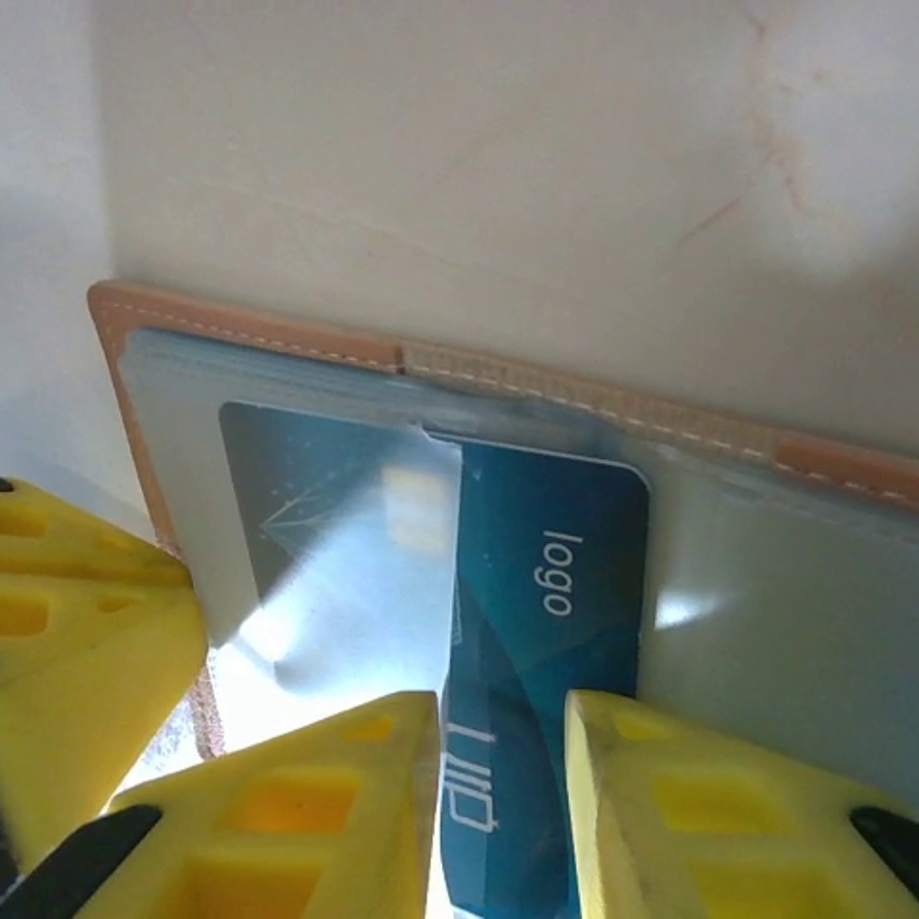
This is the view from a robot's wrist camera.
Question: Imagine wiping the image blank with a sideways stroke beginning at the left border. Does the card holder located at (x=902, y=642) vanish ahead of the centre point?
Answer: no

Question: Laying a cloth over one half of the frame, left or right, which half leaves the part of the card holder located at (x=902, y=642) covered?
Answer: right

